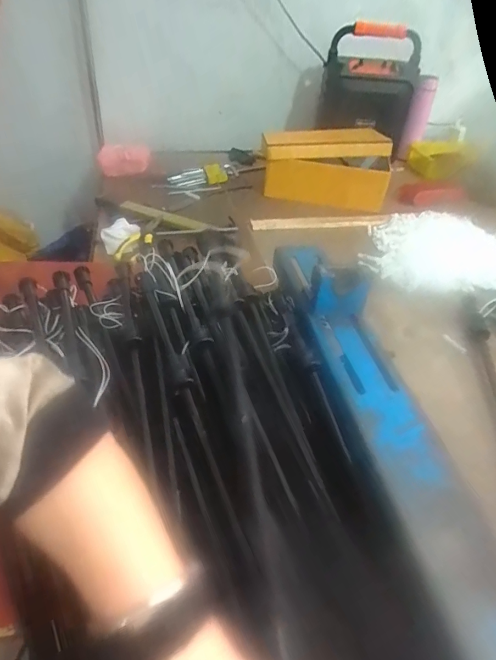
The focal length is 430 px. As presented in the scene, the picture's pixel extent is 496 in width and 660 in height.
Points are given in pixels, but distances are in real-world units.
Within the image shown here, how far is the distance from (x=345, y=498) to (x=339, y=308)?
232mm

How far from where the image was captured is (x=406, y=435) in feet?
1.39

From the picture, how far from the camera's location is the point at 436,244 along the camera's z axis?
0.85 m

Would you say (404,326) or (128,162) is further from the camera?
(128,162)

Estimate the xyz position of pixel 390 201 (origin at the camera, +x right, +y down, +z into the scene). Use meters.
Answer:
(0.345, -0.312, 1.039)

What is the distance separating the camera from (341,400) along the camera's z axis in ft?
1.51

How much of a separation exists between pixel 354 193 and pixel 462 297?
0.43 m

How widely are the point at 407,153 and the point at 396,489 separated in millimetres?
1110

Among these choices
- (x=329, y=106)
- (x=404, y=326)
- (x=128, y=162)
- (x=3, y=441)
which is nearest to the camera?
(x=3, y=441)

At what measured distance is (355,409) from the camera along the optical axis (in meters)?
0.45

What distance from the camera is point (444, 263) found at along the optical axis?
81.5 cm

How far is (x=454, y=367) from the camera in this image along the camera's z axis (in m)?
0.63

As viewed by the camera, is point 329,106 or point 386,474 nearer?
point 386,474

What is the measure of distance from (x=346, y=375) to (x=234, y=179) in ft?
2.46

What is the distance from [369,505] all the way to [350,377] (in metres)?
0.14

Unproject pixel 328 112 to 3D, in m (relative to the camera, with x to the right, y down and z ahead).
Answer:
(0.221, -0.594, 1.173)

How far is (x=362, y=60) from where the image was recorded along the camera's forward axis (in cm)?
104.4

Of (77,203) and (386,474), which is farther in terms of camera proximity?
(77,203)

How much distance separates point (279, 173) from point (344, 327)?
639 mm

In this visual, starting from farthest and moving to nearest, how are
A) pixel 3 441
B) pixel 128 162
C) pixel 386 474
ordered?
pixel 128 162 > pixel 386 474 > pixel 3 441

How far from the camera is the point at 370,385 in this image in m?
0.47

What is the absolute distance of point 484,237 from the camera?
877mm

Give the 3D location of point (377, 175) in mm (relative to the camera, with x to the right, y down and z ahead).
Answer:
(306, -367, 1018)
